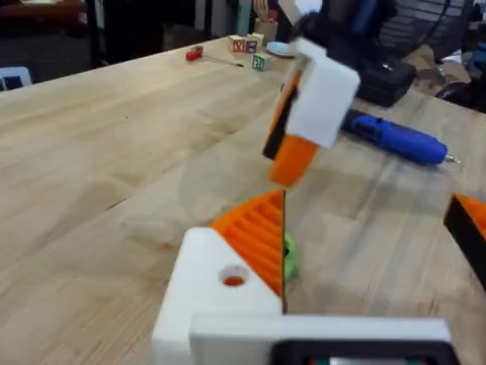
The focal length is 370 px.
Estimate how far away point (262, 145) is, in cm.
55.9
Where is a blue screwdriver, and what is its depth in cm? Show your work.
Location: (399, 140)
Opposite edges: (396, 153), (407, 128)
Span in the image = √((407 − 396)² + (153 − 128)²) = 27 px
True span ≈ 4.4 cm
Distance = focal length × true span ÷ span in the image = 370 × 4.4 ÷ 27 = 60.3 cm
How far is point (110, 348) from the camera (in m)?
0.28
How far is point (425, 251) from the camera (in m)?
0.43
